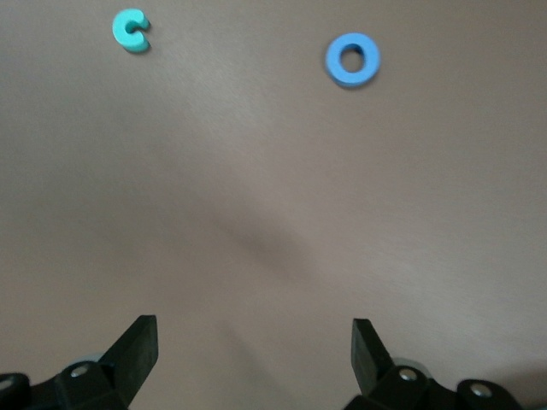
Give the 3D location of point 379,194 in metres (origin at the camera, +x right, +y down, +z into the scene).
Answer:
(0.069, -0.009, 0.219)

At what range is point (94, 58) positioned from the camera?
0.227 m

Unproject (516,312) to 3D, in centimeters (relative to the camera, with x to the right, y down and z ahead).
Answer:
(15.8, 6.8, 21.5)

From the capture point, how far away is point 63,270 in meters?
0.230

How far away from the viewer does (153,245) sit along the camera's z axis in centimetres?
22.7

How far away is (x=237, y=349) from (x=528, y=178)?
0.734 ft

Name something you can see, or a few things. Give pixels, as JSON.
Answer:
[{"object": "blue ring", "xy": [352, 59]}]

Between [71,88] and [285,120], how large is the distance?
0.151m

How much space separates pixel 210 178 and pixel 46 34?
0.153 metres

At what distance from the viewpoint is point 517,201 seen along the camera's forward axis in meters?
0.214

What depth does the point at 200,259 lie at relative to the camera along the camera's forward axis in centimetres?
22.5

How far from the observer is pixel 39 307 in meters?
0.231

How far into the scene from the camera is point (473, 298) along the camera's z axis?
217 mm

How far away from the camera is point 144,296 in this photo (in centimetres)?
22.7

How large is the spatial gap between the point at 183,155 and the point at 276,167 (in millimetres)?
64
